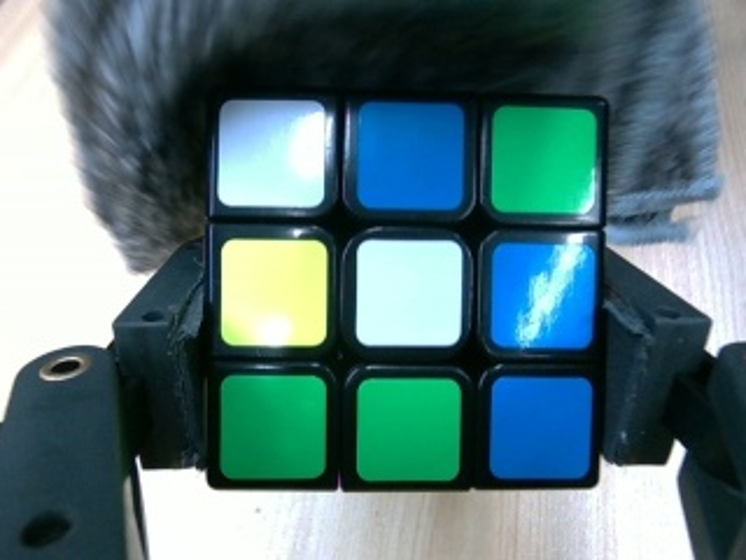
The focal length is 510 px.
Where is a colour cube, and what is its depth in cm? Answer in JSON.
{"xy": [406, 206], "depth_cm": 8.2}
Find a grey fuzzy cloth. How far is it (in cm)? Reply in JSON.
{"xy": [145, 52], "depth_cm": 8.6}
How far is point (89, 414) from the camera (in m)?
0.062
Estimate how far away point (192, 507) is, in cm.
18.5
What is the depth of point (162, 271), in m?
0.089
